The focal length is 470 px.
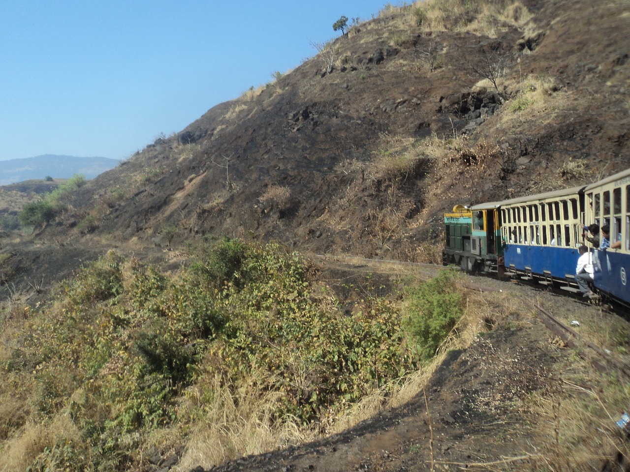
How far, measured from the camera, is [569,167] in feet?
59.8

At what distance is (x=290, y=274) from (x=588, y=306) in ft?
27.0

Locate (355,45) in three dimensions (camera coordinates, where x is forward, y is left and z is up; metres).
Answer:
(44.28, -3.84, 18.03)

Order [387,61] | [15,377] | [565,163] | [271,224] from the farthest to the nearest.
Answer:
[387,61] > [271,224] > [565,163] > [15,377]

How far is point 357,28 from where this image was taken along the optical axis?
48969 millimetres

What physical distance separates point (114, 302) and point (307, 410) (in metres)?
12.5

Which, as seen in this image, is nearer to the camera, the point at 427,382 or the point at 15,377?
the point at 427,382

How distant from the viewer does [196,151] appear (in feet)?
167

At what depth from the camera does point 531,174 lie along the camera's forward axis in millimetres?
19531

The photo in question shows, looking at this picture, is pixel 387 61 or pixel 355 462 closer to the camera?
pixel 355 462

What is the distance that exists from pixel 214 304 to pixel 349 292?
155 inches

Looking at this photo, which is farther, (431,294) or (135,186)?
(135,186)

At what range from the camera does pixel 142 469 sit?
334 inches

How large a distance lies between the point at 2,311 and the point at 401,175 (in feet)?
66.9

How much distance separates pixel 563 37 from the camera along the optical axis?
28.7m

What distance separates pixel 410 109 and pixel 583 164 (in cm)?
1597

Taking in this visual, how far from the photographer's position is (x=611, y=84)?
2228cm

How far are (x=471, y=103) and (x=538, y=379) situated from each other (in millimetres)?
26674

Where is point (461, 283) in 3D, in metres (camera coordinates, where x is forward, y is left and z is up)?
(10.59, -3.32, -1.07)

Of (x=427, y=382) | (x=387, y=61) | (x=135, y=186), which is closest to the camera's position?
(x=427, y=382)

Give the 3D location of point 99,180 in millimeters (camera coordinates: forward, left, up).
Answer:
(66188, 30504, 7826)

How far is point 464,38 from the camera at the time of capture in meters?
37.9

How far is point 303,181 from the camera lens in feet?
96.1
